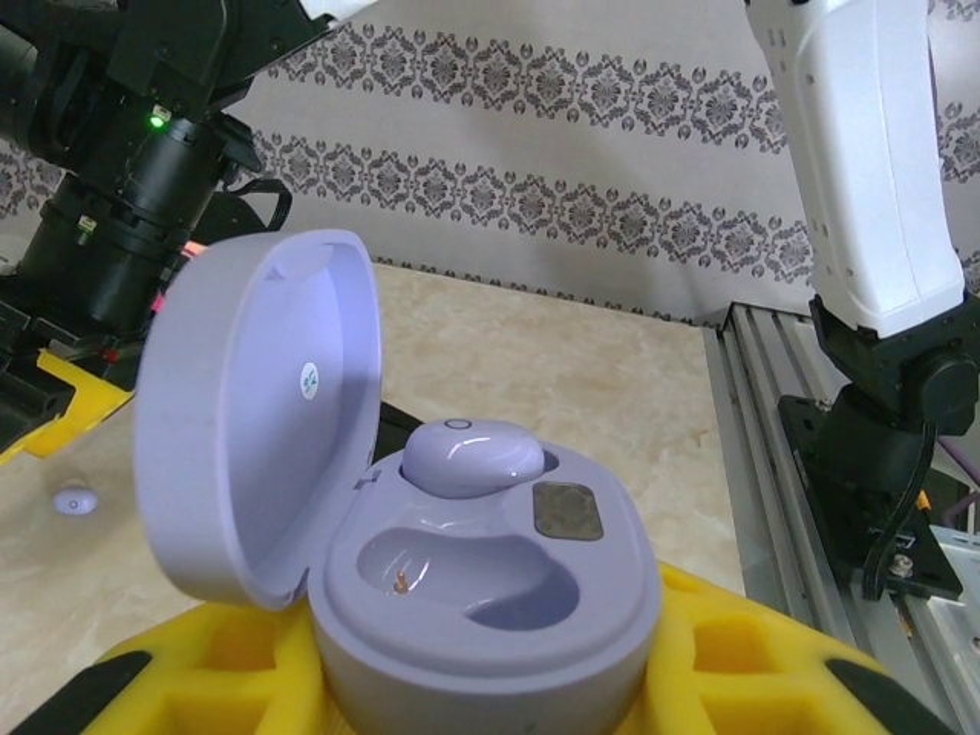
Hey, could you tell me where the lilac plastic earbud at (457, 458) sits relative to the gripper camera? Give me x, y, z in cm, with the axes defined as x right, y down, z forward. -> (-0.3, 1.2, 8.4)
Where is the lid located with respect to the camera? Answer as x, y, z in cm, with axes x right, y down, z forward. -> (-2.7, 0.1, 7.5)
